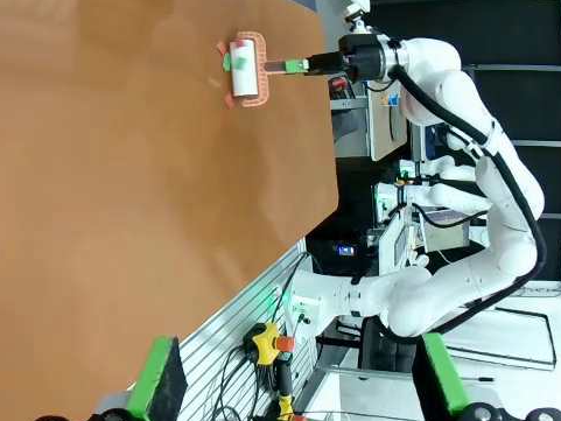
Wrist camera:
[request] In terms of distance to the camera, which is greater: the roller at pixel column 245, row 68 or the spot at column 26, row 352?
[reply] The roller at pixel column 245, row 68.
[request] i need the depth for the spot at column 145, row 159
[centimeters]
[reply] Approximately 54.3cm.
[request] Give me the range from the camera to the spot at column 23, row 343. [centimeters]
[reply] Approximately 35.8cm.
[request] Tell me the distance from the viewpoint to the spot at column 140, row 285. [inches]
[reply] Approximately 20.7in.
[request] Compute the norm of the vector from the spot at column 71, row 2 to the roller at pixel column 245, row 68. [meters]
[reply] Approximately 0.353m.
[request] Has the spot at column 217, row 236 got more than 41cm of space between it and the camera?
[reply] Yep.
